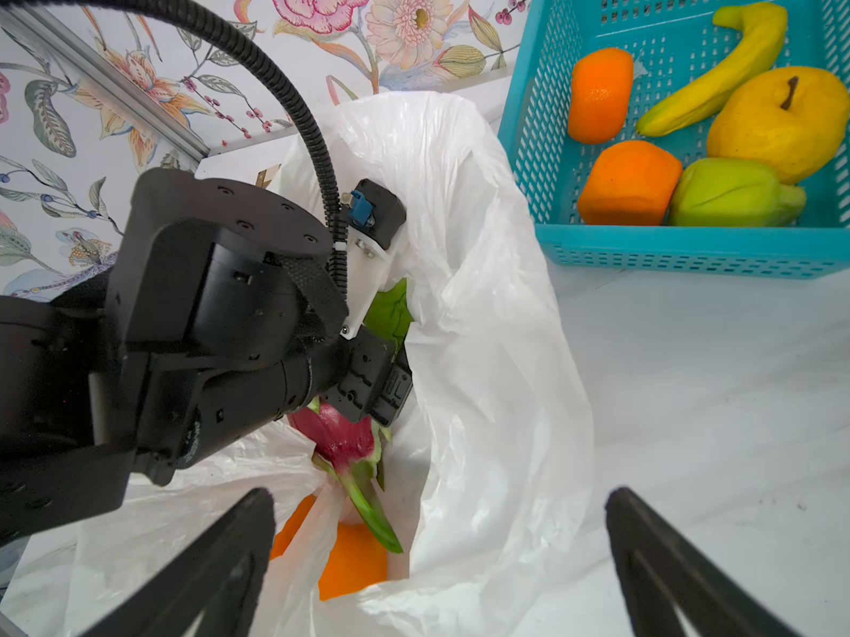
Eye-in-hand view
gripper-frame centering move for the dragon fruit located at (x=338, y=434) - 7.7 cm left, 13.6 cm down
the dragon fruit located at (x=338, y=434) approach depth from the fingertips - 15.9 cm
